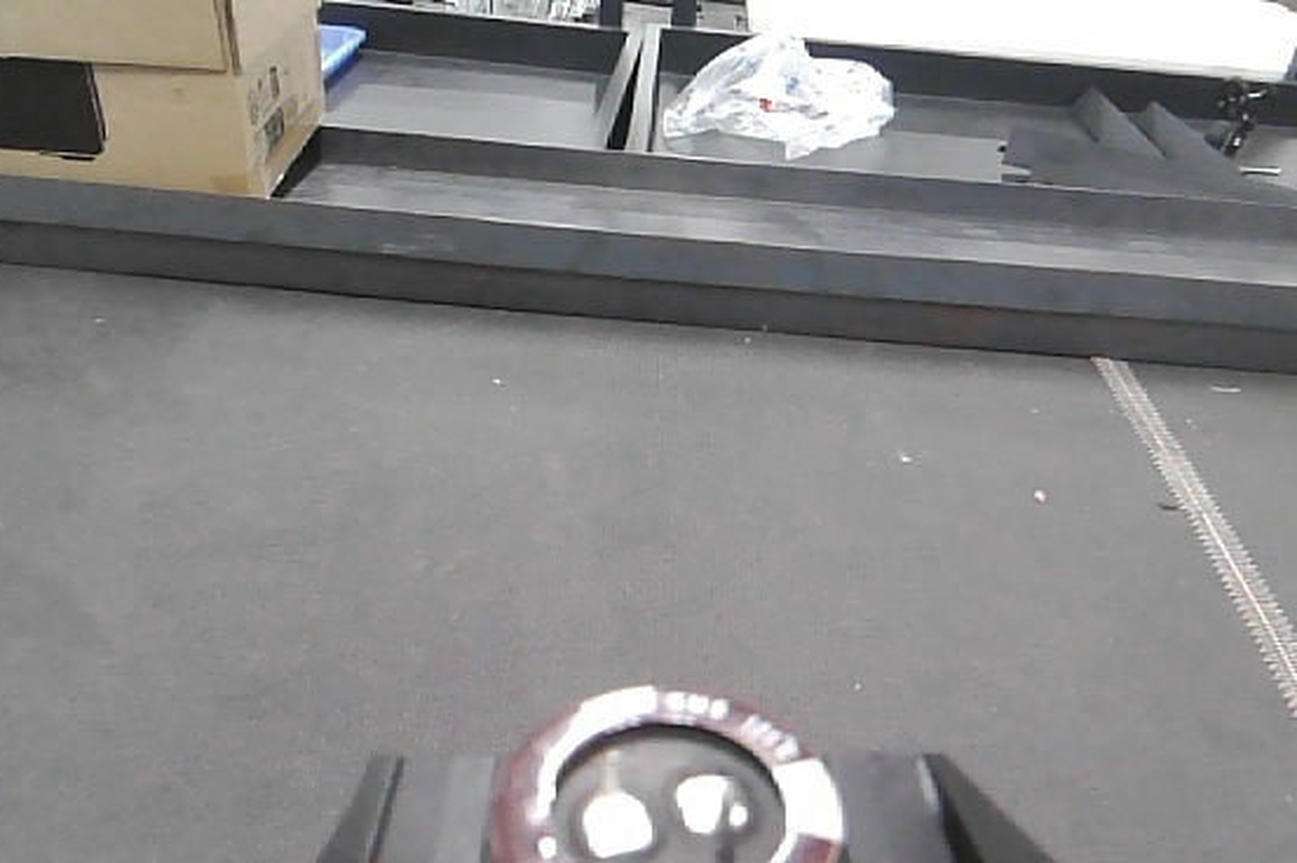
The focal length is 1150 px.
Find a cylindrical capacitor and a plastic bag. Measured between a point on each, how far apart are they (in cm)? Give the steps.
Cylindrical capacitor: at (667, 831), depth ≈ 9.7 cm
Plastic bag: at (761, 87), depth ≈ 155.3 cm
Gap in the image plane ≈ 63.6 cm
Depth gap = 155.3 - 9.7 = 145.6 cm
Total distance = √(gap in the image plane² + depth gap²) = √(63.6² + 145.6²) = 158.9 cm
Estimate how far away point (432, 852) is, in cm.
9.3
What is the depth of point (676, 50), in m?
1.716
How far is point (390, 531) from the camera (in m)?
0.715
